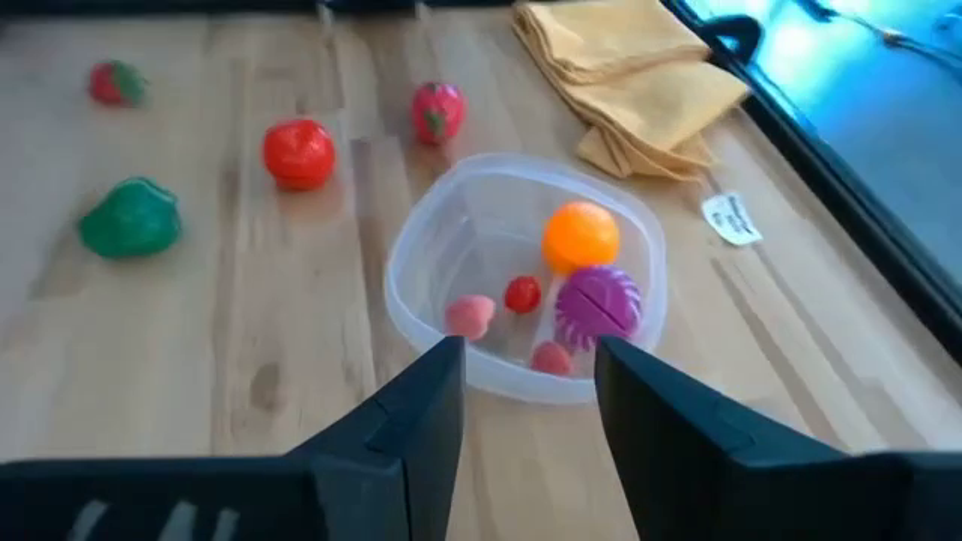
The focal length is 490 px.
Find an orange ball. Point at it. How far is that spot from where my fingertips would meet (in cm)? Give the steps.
Where the fingertips would meet: pixel (537, 357), depth ≈ 10.9 cm
Orange ball: pixel (580, 235), depth ≈ 33.7 cm
Ahead = object depth - fingertip depth = 33.7 - 10.9 = 22.8 cm
Right of the fingertips ≈ 5.2 cm
Down from the fingertips ≈ -4.6 cm
Total distance = √(ahead² + right² + down²) = √(22.8² + 5.2² + (-4.6)²) = 23.8 cm
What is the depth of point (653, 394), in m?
0.08
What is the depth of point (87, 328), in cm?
30.8
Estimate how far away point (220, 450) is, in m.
0.27
